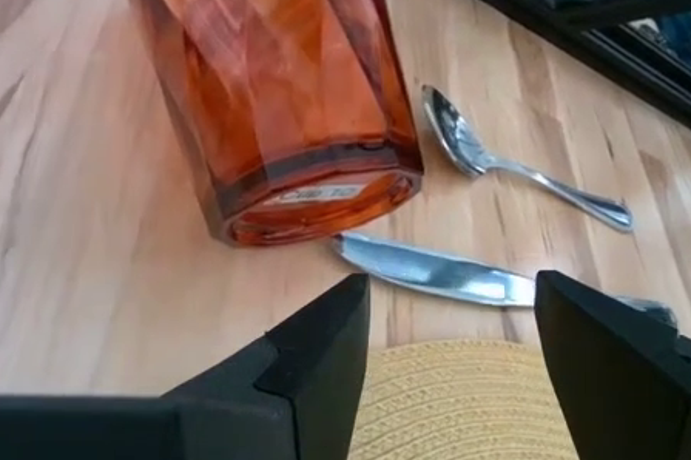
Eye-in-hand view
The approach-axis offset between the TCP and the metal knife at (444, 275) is 9.1 centimeters.
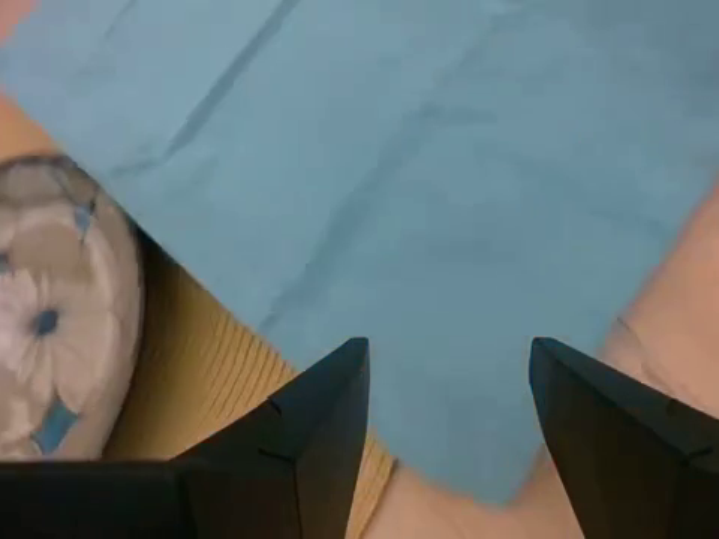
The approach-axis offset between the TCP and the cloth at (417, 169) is 12.4 centimeters.
